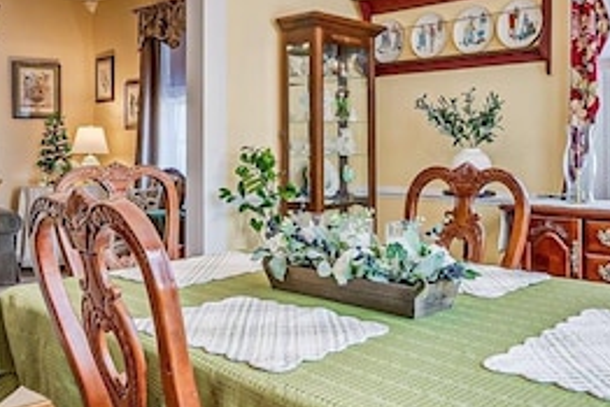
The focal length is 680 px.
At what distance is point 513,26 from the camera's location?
364 cm

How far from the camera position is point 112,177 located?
257 centimetres

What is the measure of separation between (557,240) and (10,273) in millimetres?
4797

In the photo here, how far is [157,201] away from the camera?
616 centimetres

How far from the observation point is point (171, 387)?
1.14 m

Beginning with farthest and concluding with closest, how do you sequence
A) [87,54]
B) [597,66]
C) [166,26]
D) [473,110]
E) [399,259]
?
[87,54], [166,26], [473,110], [597,66], [399,259]

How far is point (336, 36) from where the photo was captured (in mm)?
4099

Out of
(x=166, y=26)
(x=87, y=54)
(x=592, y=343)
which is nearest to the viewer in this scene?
(x=592, y=343)

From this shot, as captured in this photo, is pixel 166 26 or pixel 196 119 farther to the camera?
pixel 166 26

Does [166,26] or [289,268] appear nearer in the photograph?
[289,268]

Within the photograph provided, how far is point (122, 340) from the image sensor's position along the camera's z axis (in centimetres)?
125

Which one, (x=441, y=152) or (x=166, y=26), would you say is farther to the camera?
(x=166, y=26)

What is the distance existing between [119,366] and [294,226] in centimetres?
61

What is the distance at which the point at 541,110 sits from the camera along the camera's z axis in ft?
11.7

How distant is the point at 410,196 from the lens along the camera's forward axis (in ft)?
7.97

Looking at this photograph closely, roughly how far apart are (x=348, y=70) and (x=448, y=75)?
65 centimetres

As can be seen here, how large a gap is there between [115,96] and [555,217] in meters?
5.31

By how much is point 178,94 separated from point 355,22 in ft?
8.77

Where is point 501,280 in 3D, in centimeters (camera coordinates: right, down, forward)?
(56, 21, 189)

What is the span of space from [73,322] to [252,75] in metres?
2.83

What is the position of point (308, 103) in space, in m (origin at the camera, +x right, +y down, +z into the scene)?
(0.04, -0.62, 4.14)

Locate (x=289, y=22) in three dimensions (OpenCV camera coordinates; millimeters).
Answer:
(-79, -1096, 4050)

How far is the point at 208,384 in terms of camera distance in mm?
1285
